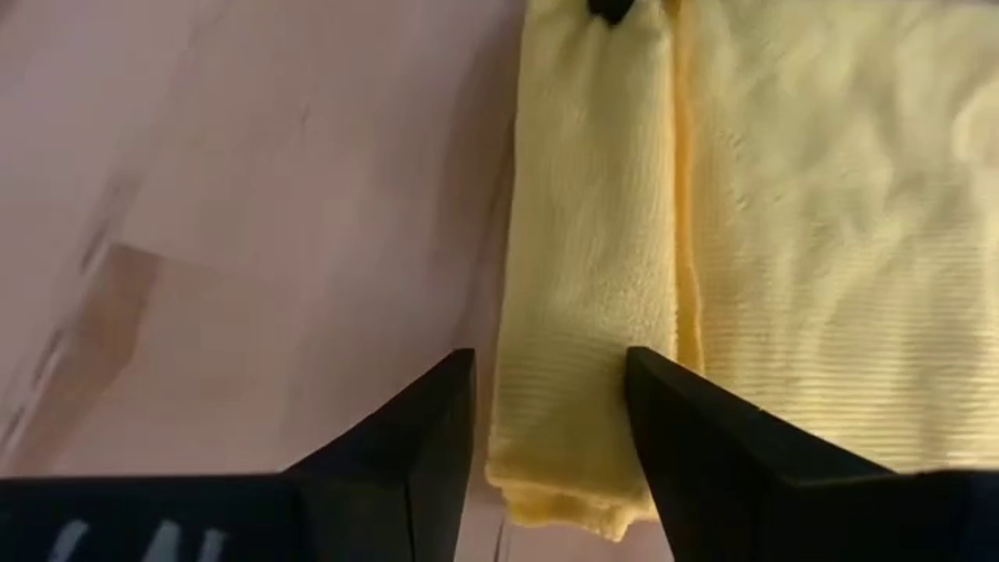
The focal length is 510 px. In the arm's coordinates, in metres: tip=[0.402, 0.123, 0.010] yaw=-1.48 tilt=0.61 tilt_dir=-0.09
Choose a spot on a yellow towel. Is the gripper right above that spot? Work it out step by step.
Yellow towel: at (587, 302)
Where the gripper would land: (551, 368)
Offset right in the picture ~ 0.007 m
Offset up in the picture ~ 0.014 m
Picture right, in the arm's axes = (cos(yaw), sin(yaw)) = (cos(-1.48), sin(-1.48)) = (0.091, -0.996)
Picture up, in the arm's axes = (-sin(yaw), cos(yaw)) = (0.996, 0.091)
Move = offset right * picture right + offset up * picture up = 0.007 * (0.091, -0.996) + 0.014 * (0.996, 0.091) = (0.015, -0.006) m
New position = tip + move = (0.402, 0.123) + (0.015, -0.006) = (0.417, 0.117) m
Distance to move = sqrt(0.015**2 + (-0.006)**2) = 0.016 m
Lined up (within 0.02 m)? 0.016 < 0.02, so yes
